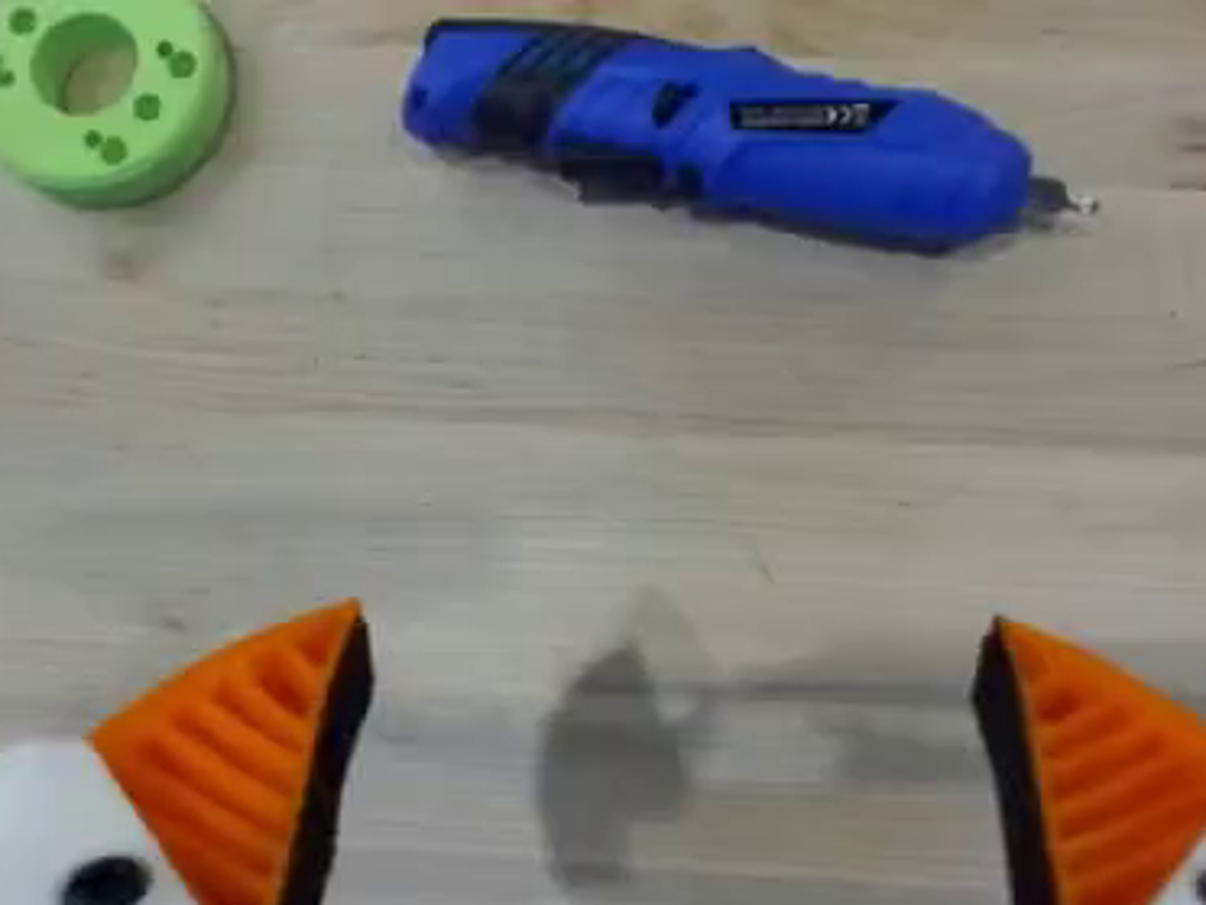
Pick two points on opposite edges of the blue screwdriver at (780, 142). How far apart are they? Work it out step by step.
True span ≈ 22.1 cm
Edge pixels: (409, 80), (1061, 190)
Span in pixels = √((1061 - 409)² + (190 - 80)²) = 661 px
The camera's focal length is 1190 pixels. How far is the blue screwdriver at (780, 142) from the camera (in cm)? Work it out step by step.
Distance = focal length · true span / span in pixels = 1190 · 22.1 / 661 = 39.8 cm
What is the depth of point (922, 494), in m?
0.398
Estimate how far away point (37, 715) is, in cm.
41.0
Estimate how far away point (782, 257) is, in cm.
41.0
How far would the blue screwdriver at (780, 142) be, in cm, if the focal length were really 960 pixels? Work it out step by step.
Distance = focal length · true span / span in pixels = 960 · 22.1 / 661 = 32.1 cm
